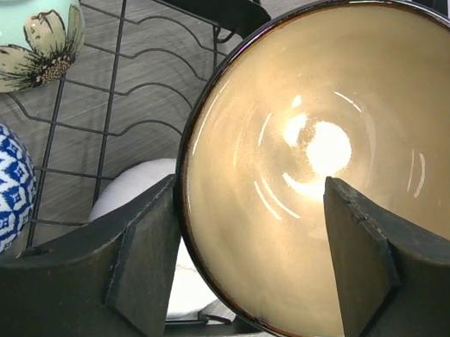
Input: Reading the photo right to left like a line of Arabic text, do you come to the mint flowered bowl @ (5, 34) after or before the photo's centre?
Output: after
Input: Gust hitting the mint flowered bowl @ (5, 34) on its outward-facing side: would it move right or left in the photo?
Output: right
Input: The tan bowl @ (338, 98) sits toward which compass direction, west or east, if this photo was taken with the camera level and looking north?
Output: east
